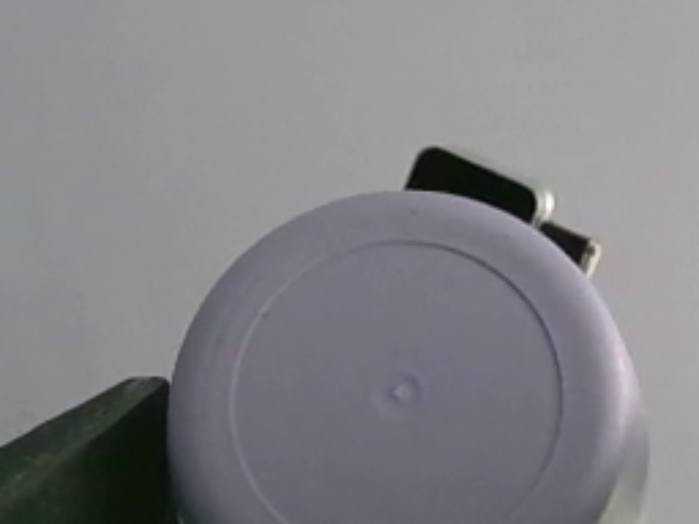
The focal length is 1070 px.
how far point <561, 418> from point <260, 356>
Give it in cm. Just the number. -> 3.5
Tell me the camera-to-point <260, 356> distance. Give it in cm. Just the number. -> 12.5
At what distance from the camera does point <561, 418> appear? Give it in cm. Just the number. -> 11.7
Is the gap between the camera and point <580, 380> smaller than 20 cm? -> yes
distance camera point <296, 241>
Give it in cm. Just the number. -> 13.1
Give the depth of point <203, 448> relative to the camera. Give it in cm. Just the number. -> 12.3
